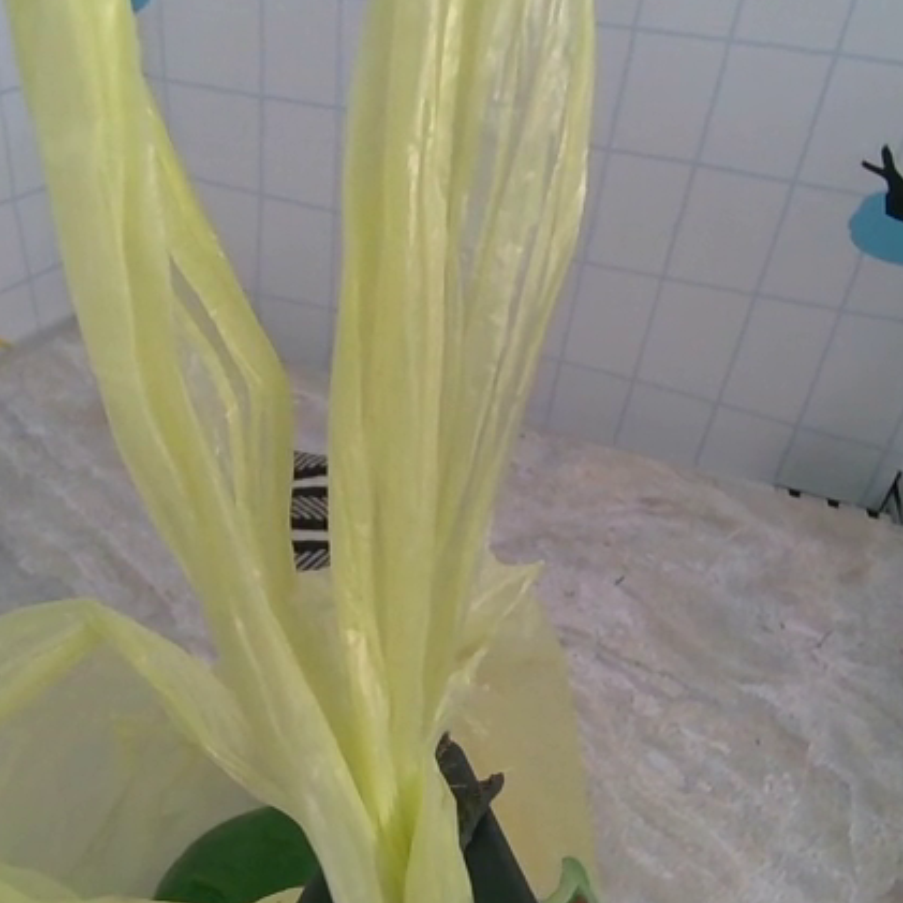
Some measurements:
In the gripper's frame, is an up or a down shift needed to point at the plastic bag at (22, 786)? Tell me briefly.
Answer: You'd move down.
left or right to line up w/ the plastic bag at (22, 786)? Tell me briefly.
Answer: Hmm, left.
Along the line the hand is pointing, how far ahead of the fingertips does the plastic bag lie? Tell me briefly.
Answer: I'd say 7.1 inches.
